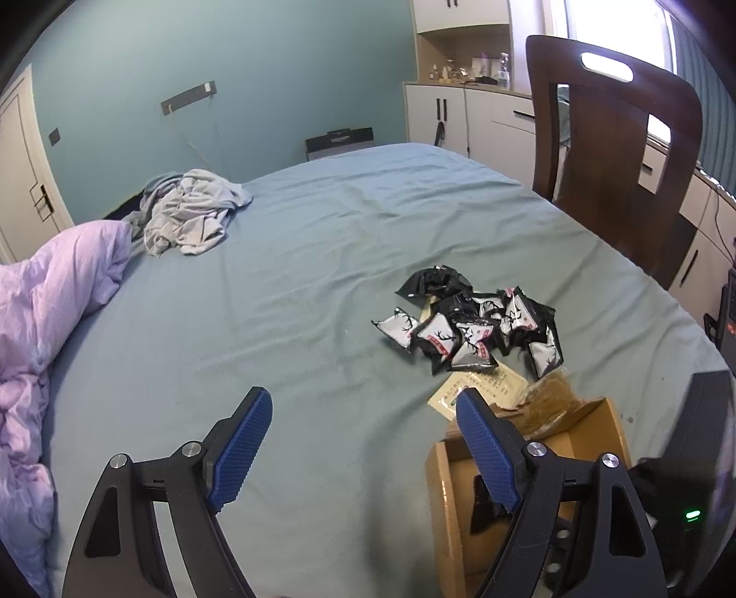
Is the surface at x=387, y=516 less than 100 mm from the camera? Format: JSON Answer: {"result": false}
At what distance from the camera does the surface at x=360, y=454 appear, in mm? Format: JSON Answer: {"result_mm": 250}
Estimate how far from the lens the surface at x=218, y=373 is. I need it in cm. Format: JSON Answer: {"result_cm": 32.7}
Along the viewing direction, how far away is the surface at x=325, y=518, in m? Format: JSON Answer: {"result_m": 0.209}
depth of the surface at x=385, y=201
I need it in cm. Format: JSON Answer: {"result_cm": 58.1}
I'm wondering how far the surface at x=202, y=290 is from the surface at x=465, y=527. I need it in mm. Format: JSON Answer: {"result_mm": 514}
